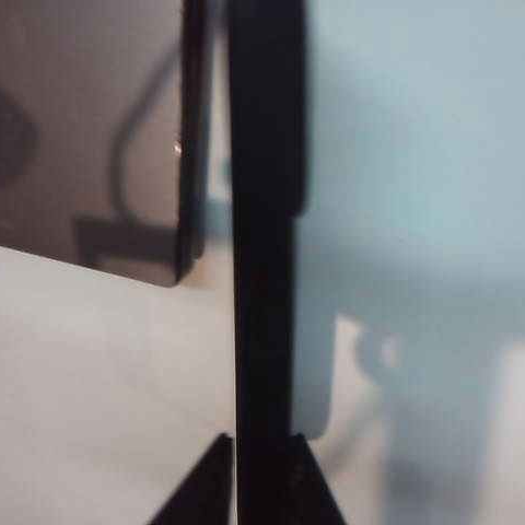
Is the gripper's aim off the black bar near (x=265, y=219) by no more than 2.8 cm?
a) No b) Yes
b
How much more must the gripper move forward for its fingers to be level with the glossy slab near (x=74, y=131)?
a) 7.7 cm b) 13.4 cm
a
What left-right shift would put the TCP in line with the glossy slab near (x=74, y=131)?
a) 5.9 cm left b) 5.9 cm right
a
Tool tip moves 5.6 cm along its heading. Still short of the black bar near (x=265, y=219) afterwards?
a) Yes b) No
a
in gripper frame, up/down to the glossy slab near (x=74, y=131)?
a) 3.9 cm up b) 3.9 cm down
a
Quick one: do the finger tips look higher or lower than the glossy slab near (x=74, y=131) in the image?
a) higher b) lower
b
